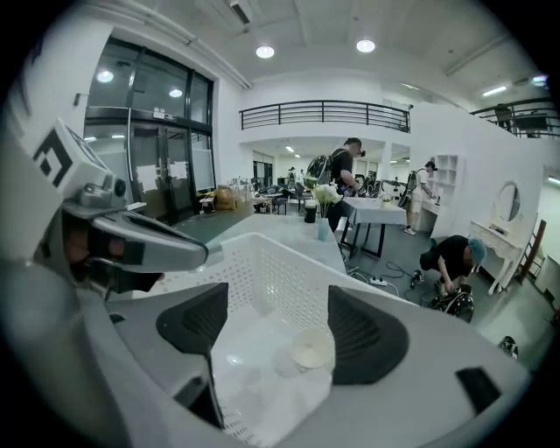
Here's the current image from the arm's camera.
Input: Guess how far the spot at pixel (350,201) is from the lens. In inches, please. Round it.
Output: Approximately 62 in
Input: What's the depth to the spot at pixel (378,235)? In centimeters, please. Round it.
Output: Approximately 217 cm
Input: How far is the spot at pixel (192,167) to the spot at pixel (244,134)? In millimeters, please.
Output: Approximately 2561 mm
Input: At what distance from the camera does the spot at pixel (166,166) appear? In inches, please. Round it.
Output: Approximately 99 in
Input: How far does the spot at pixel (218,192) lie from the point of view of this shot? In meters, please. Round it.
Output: Approximately 3.76 m
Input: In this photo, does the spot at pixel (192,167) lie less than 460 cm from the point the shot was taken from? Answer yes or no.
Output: Yes
